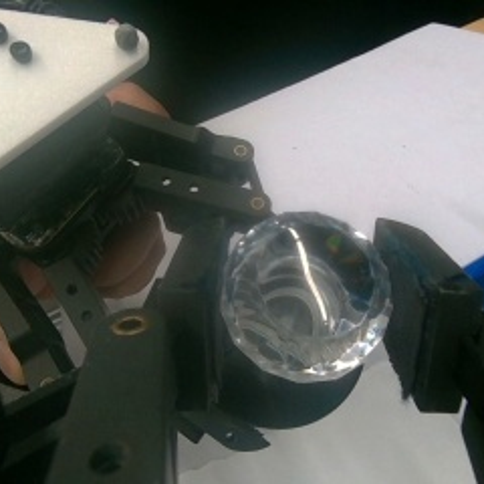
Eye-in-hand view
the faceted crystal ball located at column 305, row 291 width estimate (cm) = 3.3
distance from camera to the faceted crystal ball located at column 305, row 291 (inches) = 3.5
